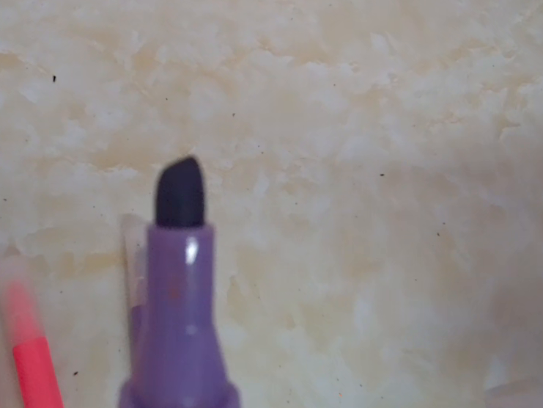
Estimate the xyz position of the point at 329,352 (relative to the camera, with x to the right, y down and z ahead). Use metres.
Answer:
(0.026, 0.072, 0.266)

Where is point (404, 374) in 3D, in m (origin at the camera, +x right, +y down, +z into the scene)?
(0.066, 0.084, 0.280)

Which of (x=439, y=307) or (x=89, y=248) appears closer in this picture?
(x=89, y=248)

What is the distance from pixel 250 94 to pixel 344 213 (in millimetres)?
86

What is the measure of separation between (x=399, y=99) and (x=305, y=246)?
127mm

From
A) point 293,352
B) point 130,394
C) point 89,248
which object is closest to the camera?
point 130,394

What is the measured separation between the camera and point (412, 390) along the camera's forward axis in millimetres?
279

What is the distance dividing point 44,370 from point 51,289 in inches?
1.41

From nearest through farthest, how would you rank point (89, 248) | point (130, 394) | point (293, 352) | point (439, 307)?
1. point (130, 394)
2. point (89, 248)
3. point (293, 352)
4. point (439, 307)

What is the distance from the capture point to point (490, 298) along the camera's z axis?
32.2 centimetres

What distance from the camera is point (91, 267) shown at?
0.743 feet

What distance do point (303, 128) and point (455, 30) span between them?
162mm

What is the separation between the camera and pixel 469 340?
30.5 centimetres

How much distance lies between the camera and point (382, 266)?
0.298 metres

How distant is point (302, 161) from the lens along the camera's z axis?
0.299 m

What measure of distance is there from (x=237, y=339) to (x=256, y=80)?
0.479 ft

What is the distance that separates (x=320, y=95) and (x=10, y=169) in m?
0.191

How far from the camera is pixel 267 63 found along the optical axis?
0.313 m

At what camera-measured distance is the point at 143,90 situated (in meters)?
0.270

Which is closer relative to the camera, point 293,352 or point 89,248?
point 89,248

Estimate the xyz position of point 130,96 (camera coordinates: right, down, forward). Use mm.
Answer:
(-81, -56, 266)

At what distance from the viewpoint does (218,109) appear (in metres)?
0.287
